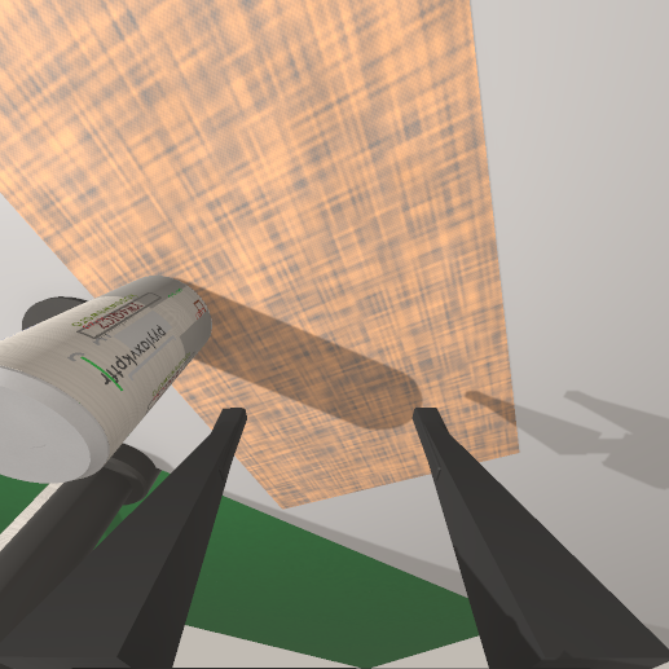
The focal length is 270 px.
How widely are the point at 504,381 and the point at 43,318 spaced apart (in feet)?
1.272

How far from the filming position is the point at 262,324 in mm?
214

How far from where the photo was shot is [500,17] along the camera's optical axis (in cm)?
14.0

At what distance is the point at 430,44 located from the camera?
14.3cm

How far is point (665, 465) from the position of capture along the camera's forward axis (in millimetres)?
301

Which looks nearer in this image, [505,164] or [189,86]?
[189,86]

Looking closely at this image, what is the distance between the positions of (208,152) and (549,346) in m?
0.289

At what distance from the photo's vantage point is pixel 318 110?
154mm

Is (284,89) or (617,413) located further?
(617,413)

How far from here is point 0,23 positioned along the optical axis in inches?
5.35

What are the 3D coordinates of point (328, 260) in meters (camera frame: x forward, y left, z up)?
(0.192, 0.005, 0.052)

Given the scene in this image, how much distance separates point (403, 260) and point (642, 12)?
157 mm

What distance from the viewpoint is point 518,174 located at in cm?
17.0

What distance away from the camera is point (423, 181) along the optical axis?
0.171 m

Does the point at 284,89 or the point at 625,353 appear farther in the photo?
the point at 625,353

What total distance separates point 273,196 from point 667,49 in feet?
0.720

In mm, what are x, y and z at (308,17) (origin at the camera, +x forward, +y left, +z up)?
(137, 13, 157)

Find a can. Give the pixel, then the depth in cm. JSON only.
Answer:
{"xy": [80, 381], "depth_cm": 10.4}
